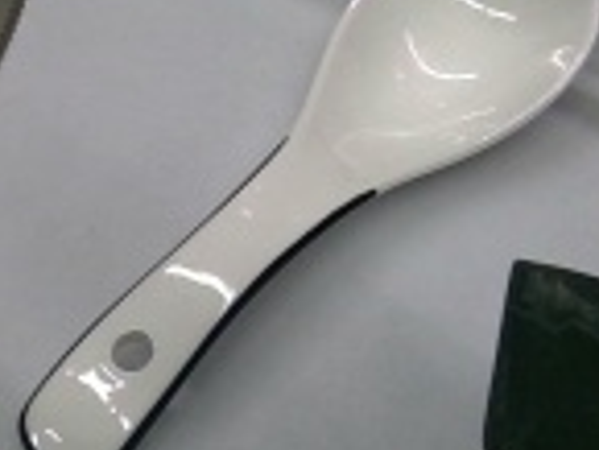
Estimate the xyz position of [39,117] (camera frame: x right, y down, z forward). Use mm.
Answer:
(-51, -21, 170)

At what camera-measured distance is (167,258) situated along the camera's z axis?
14.4cm

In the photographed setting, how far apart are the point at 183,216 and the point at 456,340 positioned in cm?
4.9

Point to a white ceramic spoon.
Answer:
(444,35)

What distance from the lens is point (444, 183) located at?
17.0 centimetres

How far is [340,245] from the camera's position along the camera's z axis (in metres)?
0.158

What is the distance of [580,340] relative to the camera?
0.293ft

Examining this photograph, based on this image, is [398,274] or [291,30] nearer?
[398,274]

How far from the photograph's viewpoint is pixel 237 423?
0.440 feet

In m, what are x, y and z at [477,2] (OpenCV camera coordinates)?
(0.031, -0.041, 0.179)

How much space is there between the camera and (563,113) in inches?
7.31

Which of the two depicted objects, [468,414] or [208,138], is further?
[208,138]

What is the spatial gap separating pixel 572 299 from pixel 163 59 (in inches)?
4.51

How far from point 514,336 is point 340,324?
52 mm

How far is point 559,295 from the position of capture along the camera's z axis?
0.306 ft

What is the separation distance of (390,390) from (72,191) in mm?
65

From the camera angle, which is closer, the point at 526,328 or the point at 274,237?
the point at 526,328

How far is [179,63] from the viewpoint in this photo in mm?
184
